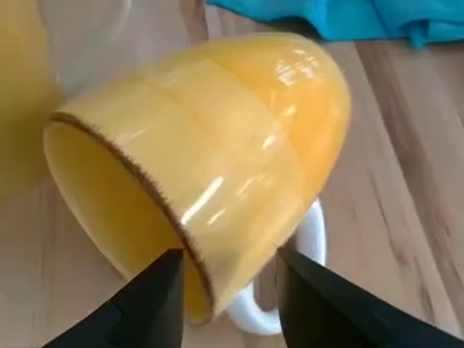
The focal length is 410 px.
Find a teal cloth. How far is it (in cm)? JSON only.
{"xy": [421, 4], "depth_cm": 24.2}
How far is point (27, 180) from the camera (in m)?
0.20
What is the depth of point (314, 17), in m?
0.24
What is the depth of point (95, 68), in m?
0.24
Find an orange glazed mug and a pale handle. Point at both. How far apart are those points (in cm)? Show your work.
Orange glazed mug: pixel (192, 150), depth ≈ 11.0 cm
Pale handle: pixel (256, 320), depth ≈ 16.5 cm
Difference across the image ≈ 6.8 cm
Depth difference = 16.5 − 11.0 = 5.5 cm
Distance = √(difference across the image² + depth difference²) = √(6.8² + 5.5²) = 8.7 cm
